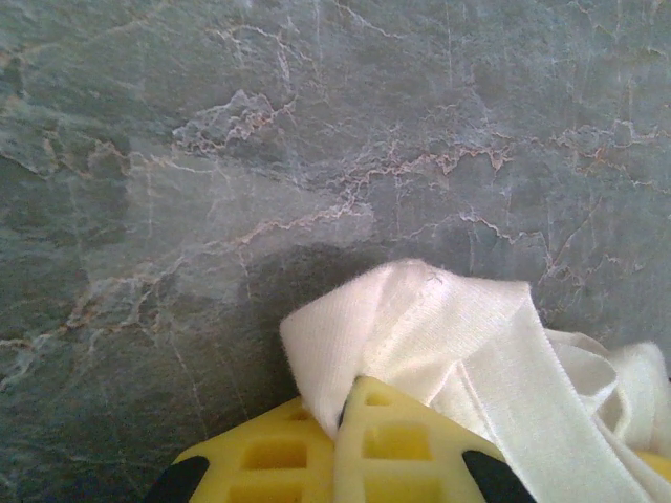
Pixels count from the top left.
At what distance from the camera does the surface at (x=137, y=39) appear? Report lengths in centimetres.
Roughly 7cm.

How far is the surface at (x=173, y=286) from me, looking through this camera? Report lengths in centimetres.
Roughly 8cm.

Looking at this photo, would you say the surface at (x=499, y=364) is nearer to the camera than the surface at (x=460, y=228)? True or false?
True.

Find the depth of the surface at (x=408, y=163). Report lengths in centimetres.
Roughly 11cm.

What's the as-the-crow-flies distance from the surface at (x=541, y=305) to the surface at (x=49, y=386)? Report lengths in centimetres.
Roughly 15cm.

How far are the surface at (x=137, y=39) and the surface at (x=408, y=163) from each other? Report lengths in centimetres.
Roughly 7cm.

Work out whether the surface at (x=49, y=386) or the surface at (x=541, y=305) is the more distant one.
The surface at (x=541, y=305).

